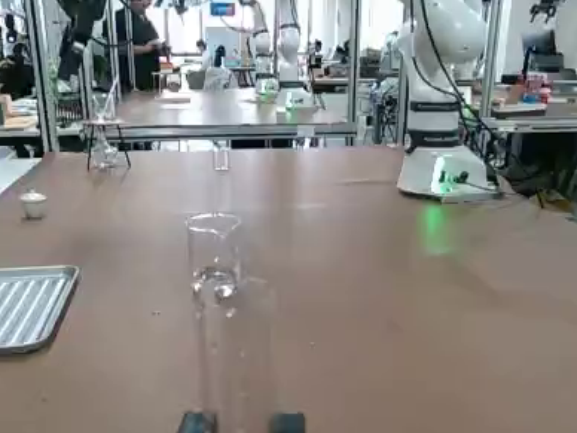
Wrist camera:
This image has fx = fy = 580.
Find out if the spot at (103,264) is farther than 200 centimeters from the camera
No.

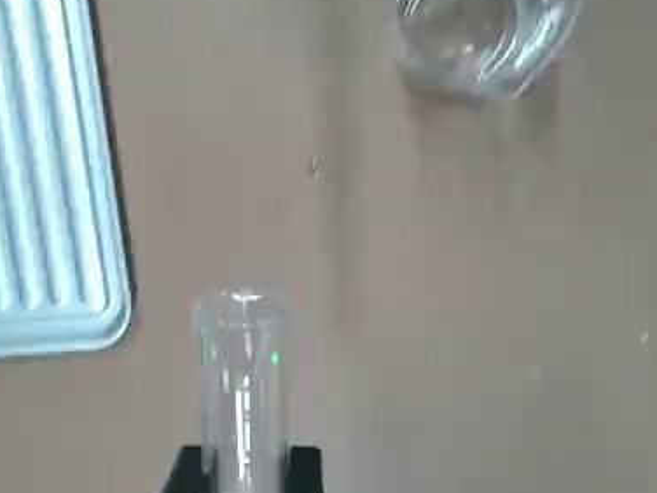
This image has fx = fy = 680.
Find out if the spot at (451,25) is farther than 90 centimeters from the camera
No.

